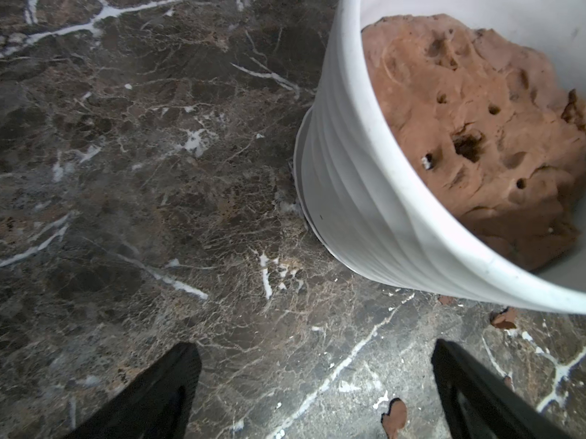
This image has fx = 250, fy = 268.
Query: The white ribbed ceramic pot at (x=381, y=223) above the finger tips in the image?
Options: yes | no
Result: yes
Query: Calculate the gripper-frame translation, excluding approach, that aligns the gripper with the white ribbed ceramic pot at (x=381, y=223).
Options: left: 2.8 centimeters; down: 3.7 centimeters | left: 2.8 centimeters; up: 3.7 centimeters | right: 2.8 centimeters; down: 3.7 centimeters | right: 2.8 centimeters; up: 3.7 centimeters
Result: right: 2.8 centimeters; up: 3.7 centimeters
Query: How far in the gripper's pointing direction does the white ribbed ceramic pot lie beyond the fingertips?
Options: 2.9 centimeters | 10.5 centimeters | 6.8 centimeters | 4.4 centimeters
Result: 2.9 centimeters
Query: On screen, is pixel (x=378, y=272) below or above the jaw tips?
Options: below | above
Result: above
